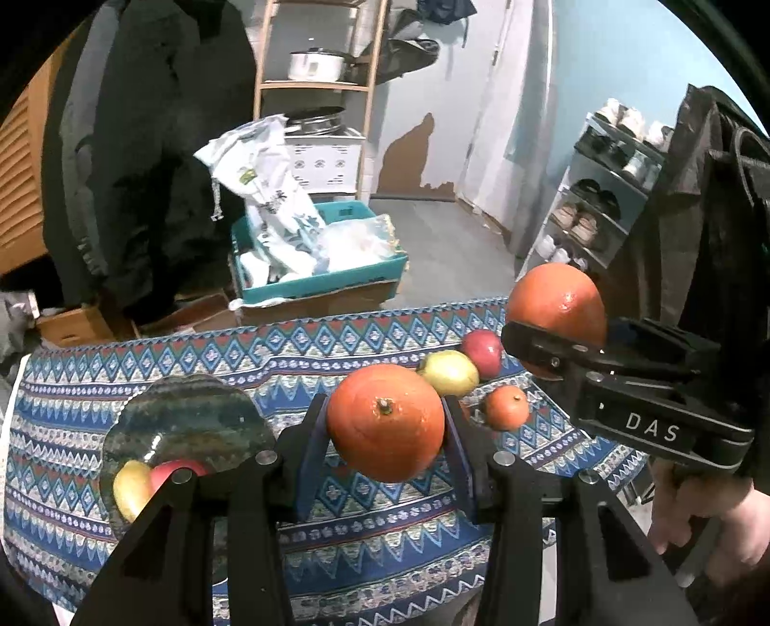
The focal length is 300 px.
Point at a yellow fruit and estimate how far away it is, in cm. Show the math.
Position in the image: (453, 374)
Edges: (431, 353), (469, 392)
Size in the image = sqrt((469 - 431)^2 + (392 - 353)^2) = 54 px
True size ≈ 7.1 cm
Distance = focal length * true size / size in the image = 300 * 7.1 / 54 = 39.4 cm
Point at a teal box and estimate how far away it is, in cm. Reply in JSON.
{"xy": [351, 209], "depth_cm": 75.2}
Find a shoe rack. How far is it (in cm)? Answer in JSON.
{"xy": [597, 170], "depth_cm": 85.0}
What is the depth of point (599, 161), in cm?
72.7
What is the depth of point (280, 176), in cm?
55.7
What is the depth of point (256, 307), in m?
0.510
